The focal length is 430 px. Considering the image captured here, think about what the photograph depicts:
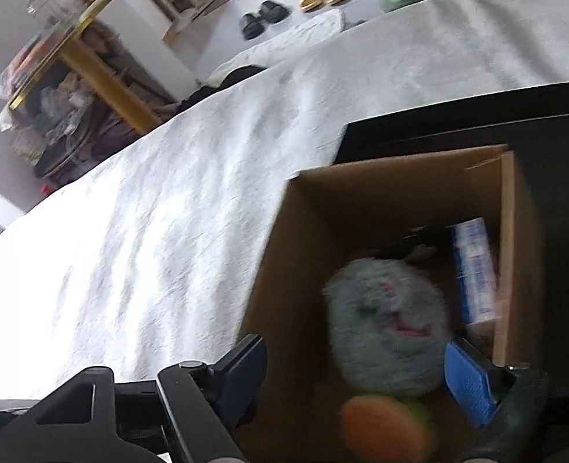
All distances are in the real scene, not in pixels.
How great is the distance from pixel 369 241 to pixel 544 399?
0.24 m

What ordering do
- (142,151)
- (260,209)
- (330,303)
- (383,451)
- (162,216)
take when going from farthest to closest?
(142,151), (162,216), (260,209), (330,303), (383,451)

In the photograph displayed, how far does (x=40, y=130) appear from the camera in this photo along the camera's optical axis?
1.43m

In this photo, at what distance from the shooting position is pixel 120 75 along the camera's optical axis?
4.724 ft

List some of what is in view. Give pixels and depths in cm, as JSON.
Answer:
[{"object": "orange bun", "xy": [385, 428], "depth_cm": 20.7}, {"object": "open brown cardboard box", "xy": [396, 182], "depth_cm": 25.0}]

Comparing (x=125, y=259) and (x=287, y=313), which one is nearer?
(x=287, y=313)

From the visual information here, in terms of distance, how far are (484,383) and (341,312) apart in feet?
0.51

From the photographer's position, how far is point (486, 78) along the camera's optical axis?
1.201 feet

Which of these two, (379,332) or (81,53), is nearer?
(379,332)

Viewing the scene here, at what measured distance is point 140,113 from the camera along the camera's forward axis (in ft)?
3.91

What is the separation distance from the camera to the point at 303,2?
1701 millimetres

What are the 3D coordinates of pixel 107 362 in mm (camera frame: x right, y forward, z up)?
(-220, 480, -154)

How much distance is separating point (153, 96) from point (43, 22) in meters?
0.65

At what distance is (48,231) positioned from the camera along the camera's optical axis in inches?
33.30

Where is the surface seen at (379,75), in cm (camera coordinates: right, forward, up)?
(10.4, 46.6, 17.9)

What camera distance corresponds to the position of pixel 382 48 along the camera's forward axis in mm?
490

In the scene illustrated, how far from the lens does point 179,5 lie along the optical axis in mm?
2788
